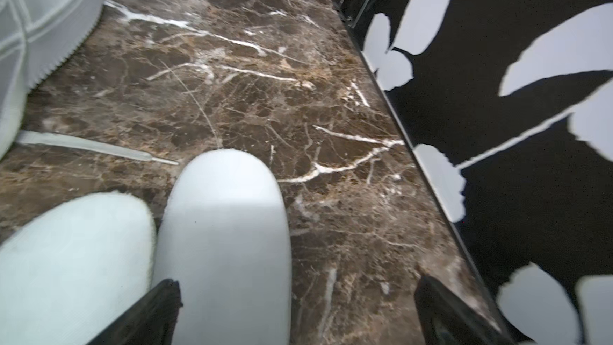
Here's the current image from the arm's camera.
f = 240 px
Operator: How far ahead of your fingertips is the white insole @ (x=230, y=231), counting only the way the gripper faces? In cm, please. Return JSON.
Robot: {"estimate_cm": 4.6}
Operator: To center the white shoe @ (x=15, y=12) on the gripper's axis, what sideways and vertical motion is required? In cm, please. Return JSON. Use signs: + is right and up.
Robot: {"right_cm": -16.7, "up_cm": 9.7}
Operator: How much reach is still needed along the approach axis to get level with the white shoe @ (x=15, y=12)? In cm, please. Return JSON.
Robot: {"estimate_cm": 9.7}
Operator: Is the gripper to the left of the white insole @ (x=230, y=231) in the image? Return JSON.
Robot: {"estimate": false}
